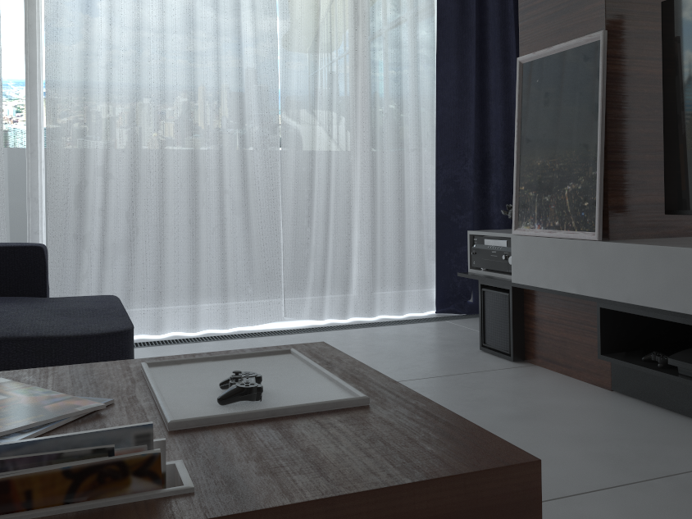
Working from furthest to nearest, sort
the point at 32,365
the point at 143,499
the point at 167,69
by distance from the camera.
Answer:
the point at 167,69, the point at 32,365, the point at 143,499

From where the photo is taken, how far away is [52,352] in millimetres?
2050

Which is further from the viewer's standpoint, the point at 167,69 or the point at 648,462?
the point at 167,69

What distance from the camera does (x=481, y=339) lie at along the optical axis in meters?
3.11

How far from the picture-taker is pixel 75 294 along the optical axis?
340 cm

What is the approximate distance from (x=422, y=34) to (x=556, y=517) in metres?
3.05

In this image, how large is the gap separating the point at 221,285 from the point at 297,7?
59.0 inches

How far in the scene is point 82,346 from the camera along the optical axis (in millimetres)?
2077

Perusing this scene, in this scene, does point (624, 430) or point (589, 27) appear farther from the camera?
point (589, 27)

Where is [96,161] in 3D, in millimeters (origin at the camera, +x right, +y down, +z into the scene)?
(-1187, -465, 3433)

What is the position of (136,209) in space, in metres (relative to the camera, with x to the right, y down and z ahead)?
(-1.00, -0.24, 3.46)

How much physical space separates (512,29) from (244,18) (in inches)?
61.3

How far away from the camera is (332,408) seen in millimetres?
1116

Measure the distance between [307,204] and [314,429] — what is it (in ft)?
9.14

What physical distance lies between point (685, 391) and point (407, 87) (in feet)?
7.74

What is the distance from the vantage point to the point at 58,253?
339 centimetres

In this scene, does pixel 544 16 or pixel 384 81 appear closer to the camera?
pixel 544 16

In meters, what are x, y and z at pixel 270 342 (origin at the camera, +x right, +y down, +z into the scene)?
(-0.35, 0.38, 3.40)

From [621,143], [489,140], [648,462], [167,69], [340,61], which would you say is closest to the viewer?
[648,462]

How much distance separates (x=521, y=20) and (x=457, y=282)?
5.62 ft

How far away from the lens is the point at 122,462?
0.80 metres

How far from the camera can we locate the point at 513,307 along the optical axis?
2.88 m

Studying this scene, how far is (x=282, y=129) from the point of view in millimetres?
3703
